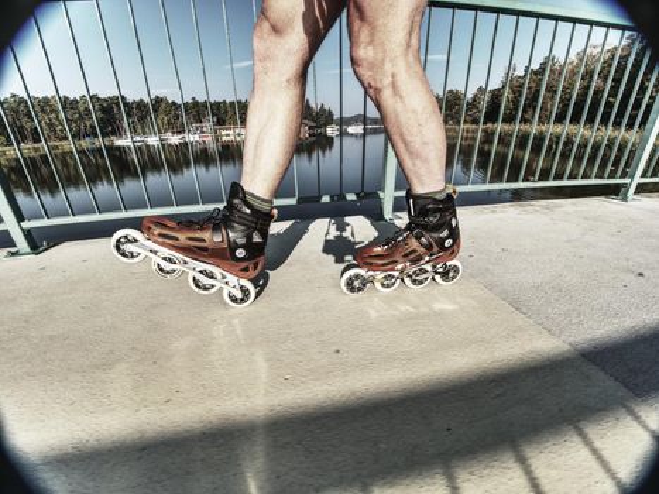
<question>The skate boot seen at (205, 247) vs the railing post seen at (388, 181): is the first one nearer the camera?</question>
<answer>Yes</answer>
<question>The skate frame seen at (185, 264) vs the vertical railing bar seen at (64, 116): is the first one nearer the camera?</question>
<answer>Yes</answer>
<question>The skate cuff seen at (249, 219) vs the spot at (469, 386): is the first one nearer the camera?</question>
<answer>No</answer>
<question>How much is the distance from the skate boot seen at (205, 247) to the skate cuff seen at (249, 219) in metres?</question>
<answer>About 0.116 m apart.</answer>
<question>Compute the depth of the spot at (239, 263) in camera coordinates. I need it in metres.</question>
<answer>0.884 m, roughly.</answer>
